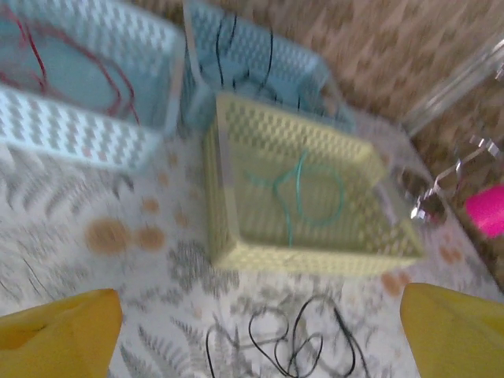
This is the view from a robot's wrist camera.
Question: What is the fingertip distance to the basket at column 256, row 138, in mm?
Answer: 376 mm

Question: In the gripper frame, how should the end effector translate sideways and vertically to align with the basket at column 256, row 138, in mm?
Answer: left: 1 mm / down: 58 mm

